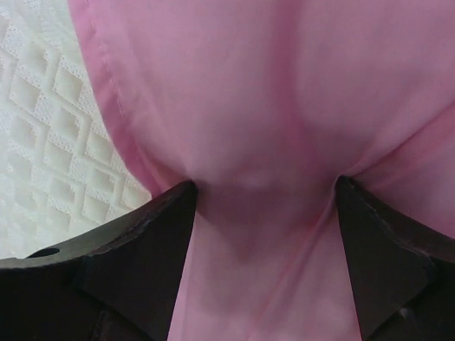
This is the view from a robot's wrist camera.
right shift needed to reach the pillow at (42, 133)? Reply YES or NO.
NO
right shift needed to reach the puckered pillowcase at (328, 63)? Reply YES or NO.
YES
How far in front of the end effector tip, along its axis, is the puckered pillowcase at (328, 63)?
~2.6 centimetres
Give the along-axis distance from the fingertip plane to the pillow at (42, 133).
~1.6 centimetres
